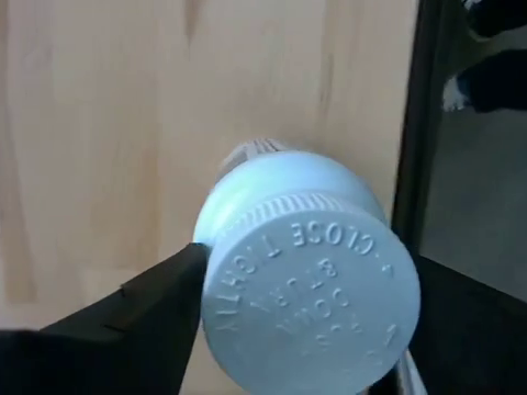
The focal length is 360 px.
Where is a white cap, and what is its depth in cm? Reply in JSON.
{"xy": [310, 296], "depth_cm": 8.2}
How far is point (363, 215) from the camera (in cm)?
7.8
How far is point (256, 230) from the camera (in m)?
0.08
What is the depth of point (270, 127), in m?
0.20
